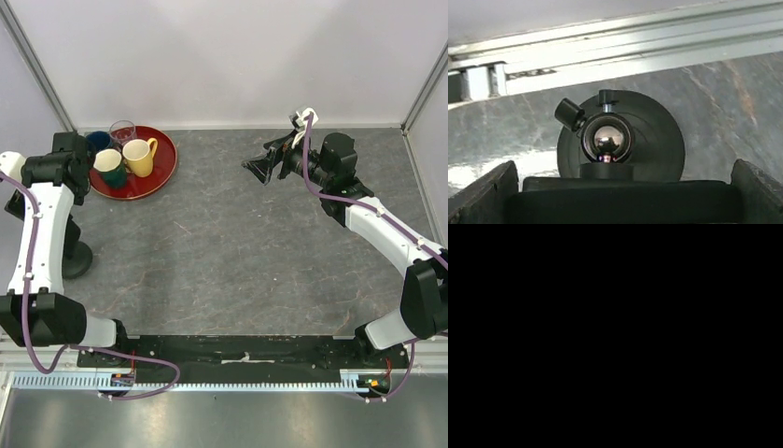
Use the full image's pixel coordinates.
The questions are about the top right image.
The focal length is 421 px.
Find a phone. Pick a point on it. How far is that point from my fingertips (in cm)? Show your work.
Where the fingertips would meet: at (627, 175), depth ≈ 14.9 cm
Phone: at (624, 205), depth ≈ 13.1 cm
Forward = object depth - fingertip depth = 13.1 - 14.9 = -1.8 cm
Right of the fingertips ≈ -0.1 cm
Down from the fingertips ≈ 0.7 cm
Distance = √(forward² + right² + down²) = √((-1.8)² + (-0.1)² + 0.7²) = 1.9 cm
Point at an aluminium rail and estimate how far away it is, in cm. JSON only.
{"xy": [712, 37], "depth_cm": 43.0}
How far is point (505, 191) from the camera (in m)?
0.138
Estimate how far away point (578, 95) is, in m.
0.413
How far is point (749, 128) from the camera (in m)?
0.407
